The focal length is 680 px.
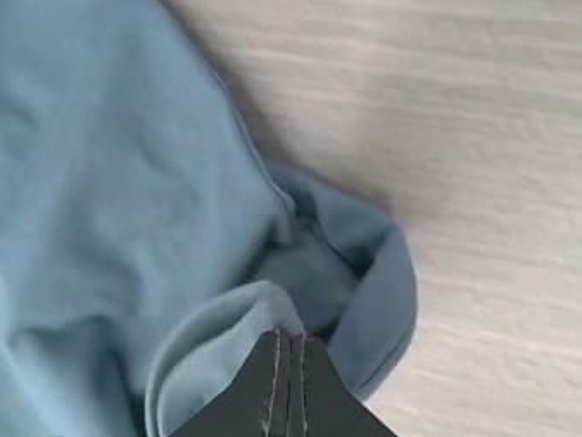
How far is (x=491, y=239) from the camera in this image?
22.8 cm

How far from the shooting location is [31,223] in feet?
0.75

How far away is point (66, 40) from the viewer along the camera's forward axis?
0.799 ft

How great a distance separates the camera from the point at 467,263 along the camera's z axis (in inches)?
9.14

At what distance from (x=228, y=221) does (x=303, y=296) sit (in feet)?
0.12

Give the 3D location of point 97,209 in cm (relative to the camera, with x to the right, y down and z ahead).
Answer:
(-6.6, -0.3, 23.3)

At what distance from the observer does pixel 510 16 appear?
0.21m

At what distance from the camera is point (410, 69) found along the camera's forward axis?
0.22 metres

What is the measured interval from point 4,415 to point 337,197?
0.551ft

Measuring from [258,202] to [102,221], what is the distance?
0.05m

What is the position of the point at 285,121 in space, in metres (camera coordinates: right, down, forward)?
(-0.002, -0.033, 0.237)

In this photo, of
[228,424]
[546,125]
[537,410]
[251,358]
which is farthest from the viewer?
[537,410]

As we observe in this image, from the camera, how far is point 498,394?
240mm

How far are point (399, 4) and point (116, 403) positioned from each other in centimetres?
17.1

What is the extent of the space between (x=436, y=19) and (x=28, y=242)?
0.15 meters

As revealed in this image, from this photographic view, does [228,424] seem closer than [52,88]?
Yes

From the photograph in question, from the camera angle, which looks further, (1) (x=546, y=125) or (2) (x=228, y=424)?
(1) (x=546, y=125)

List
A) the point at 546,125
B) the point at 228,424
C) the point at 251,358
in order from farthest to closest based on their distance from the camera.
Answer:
the point at 546,125
the point at 251,358
the point at 228,424

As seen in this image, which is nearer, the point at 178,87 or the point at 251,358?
the point at 251,358

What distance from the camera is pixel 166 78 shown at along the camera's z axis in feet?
0.76

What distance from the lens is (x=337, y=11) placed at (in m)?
0.23

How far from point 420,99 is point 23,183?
13.7 cm

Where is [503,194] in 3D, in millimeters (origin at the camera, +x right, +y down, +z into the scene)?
(71, -8, 224)
